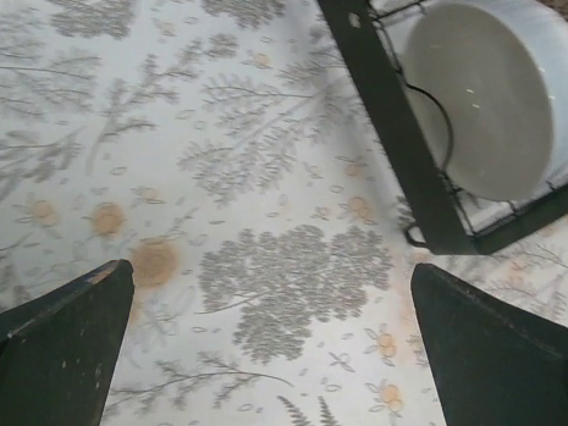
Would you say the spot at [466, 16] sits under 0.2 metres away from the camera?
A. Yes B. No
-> B.
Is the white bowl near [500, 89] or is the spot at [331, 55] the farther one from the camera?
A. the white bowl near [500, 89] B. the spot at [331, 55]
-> B.
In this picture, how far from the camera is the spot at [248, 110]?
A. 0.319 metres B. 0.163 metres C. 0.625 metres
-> A.
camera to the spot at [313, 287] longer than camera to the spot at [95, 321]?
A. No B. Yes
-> B.
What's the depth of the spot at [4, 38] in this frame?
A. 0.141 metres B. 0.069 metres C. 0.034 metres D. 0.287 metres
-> D.
